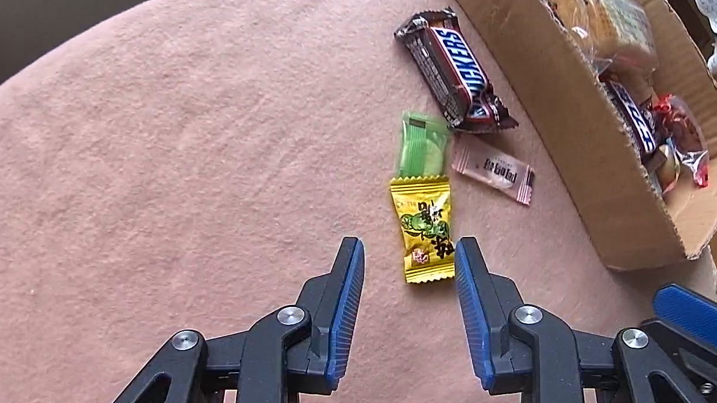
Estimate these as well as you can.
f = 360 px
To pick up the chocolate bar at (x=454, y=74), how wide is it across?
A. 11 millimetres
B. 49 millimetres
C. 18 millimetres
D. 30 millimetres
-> D
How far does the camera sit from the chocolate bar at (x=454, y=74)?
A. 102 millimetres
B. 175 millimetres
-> B
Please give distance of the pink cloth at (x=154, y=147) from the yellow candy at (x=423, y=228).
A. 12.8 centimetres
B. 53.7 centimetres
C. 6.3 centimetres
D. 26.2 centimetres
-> A
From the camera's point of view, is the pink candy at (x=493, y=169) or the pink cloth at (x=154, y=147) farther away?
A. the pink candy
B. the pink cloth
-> A
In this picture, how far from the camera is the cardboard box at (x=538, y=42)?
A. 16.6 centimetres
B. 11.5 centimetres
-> A
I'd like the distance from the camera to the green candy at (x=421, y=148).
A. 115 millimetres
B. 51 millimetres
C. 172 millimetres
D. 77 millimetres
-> C
